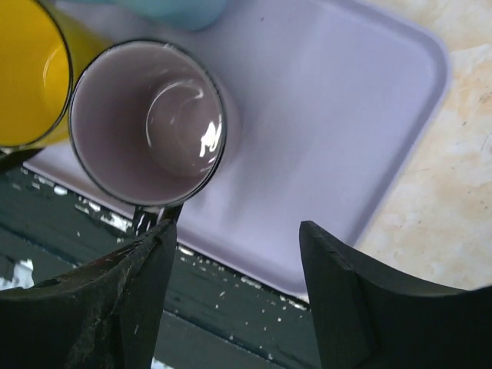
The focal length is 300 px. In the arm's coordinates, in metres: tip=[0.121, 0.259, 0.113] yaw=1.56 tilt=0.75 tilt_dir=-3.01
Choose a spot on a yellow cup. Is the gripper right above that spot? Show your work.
Yellow cup: pixel (47, 48)
Going straight down, the gripper lands at: (255, 196)
Gap right in the picture ≈ -0.159 m
Gap up in the picture ≈ 0.113 m
Picture right, in the arm's axes = (cos(yaw), sin(yaw)) = (cos(1.56), sin(1.56)) = (0.011, 1.000)
Picture up, in the arm's axes = (-sin(yaw), cos(yaw)) = (-1.000, 0.011)
Move = gap right × picture right + gap up × picture up = -0.159 × (0.011, 1.000) + 0.113 × (-1.000, 0.011) = (-0.115, -0.158) m
Goal = tip + move = (0.121, 0.259) + (-0.115, -0.158) = (0.006, 0.101) m
Length of the move = √((-0.115)² + (-0.158)²) = 0.195 m
Lined up (within 0.02 m)? 0.195 ≥ 0.02, so no
